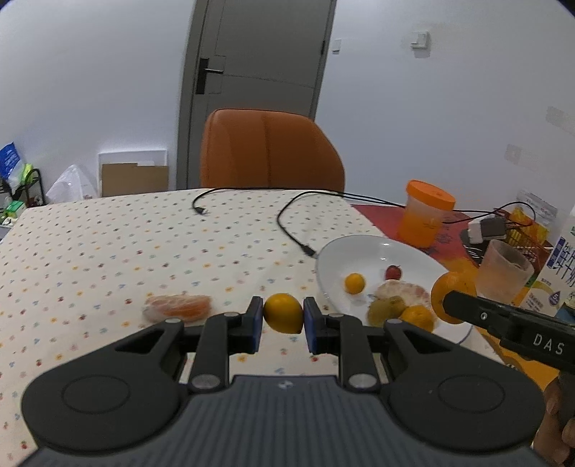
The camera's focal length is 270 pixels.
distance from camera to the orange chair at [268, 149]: 72.6 centimetres
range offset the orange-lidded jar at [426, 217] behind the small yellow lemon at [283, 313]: 30.9 centimetres
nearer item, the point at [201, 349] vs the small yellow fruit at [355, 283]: The point at [201, 349]
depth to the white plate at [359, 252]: 36.6 centimetres
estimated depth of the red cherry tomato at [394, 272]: 34.0 centimetres
